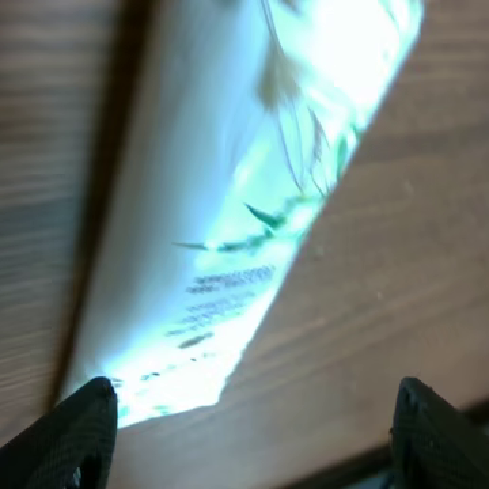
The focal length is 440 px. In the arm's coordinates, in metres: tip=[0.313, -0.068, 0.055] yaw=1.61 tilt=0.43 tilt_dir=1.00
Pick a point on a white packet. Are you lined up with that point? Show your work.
White packet: at (269, 72)
Where the gripper would land: (202, 295)
Offset right in the image ≈ 0.017 m
Offset up in the image ≈ 0.057 m
Image right, in the arm's axes = (cos(yaw), sin(yaw)) = (cos(1.61), sin(1.61)) = (-0.039, 0.999)
Image up, in the arm's axes = (-sin(yaw), cos(yaw)) = (-0.999, -0.039)
Move = offset right × image right + offset up × image up = 0.017 × (-0.039, 0.999) + 0.057 × (-0.999, -0.039) = (-0.058, 0.015) m
Goal = tip + move = (0.313, -0.068) + (-0.058, 0.015) = (0.255, -0.053) m
Length of the move = √((-0.058)² + 0.015²) = 0.060 m
Lined up (within 0.02 m)? 0.060 ≥ 0.02, so no
